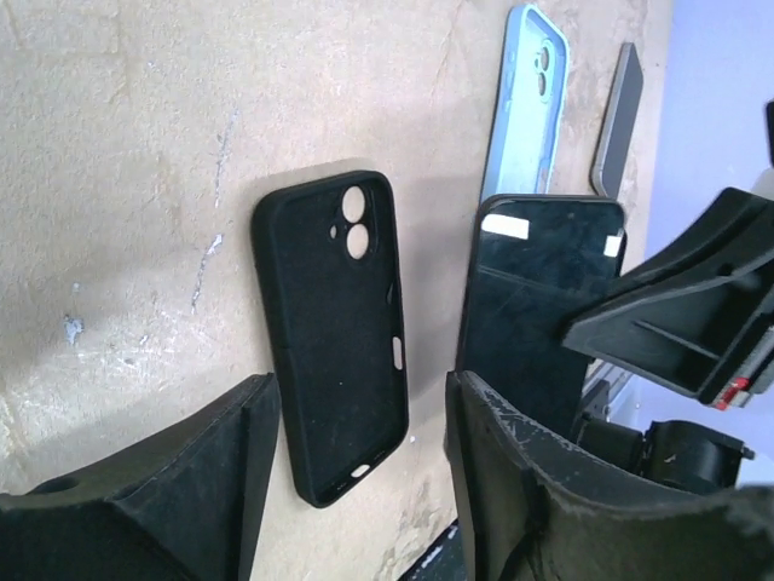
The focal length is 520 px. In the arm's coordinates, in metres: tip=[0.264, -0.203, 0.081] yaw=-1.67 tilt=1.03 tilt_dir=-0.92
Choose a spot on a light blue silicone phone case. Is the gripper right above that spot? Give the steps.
Light blue silicone phone case: at (535, 63)
Going straight down, the gripper lands at: (214, 335)
Offset right in the image ≈ 0.251 m
Offset up in the image ≈ 0.137 m
Image right, in the arm's axes = (cos(yaw), sin(yaw)) = (cos(-1.67), sin(-1.67)) = (-0.099, -0.995)
Image up, in the arm's axes = (-sin(yaw), cos(yaw)) = (0.995, -0.099)
Move = offset right × image right + offset up × image up = 0.251 × (-0.099, -0.995) + 0.137 × (0.995, -0.099) = (0.111, -0.263) m
Goal = tip + move = (0.264, -0.203) + (0.111, -0.263) = (0.375, -0.466) m
Length of the move = √(0.111² + (-0.263)²) = 0.285 m
Lined up (within 0.02 m)? 0.285 ≥ 0.02, so no
